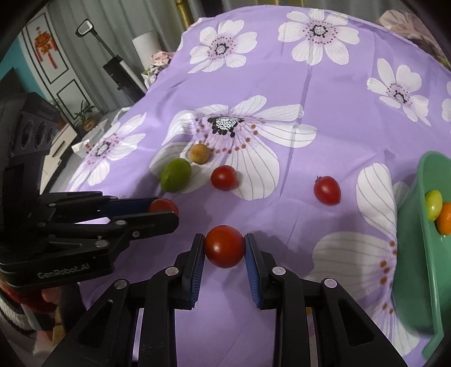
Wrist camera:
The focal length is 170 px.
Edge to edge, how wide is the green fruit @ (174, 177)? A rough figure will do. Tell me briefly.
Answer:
About 4 cm.
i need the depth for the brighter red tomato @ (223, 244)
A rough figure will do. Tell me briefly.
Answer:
11 cm, roughly.
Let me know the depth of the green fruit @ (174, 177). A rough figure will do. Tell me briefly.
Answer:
Looks like 20 cm.
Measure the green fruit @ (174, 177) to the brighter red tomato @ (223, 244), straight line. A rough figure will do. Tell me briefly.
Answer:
Close to 12 cm.
